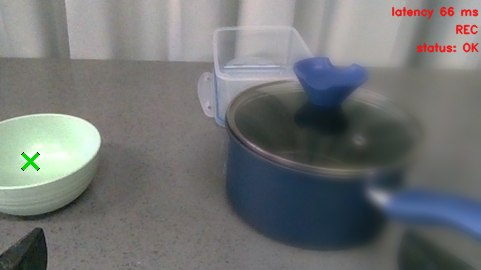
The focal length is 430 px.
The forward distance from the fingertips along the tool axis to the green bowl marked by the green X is 0.31 meters.
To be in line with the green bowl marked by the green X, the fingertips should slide 0.17 meters left.
